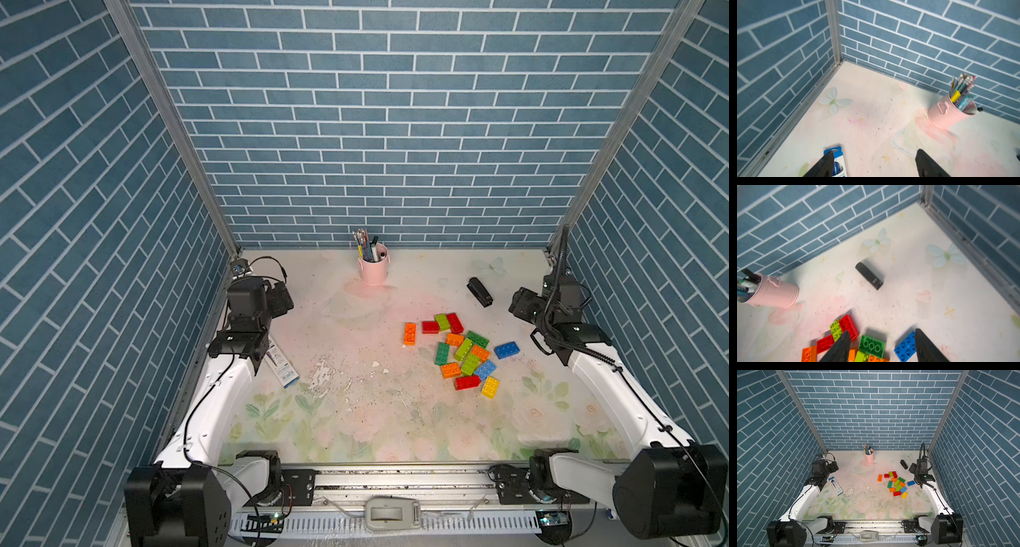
* **alignment offset from the gripper's centerline to the blue brick seen at (905, 347):** 59 mm right and 154 mm down
* **finger alignment to the green brick seen at (872, 345):** 20 mm left and 168 mm down
* **depth at the blue brick seen at (905, 347):** 232 mm
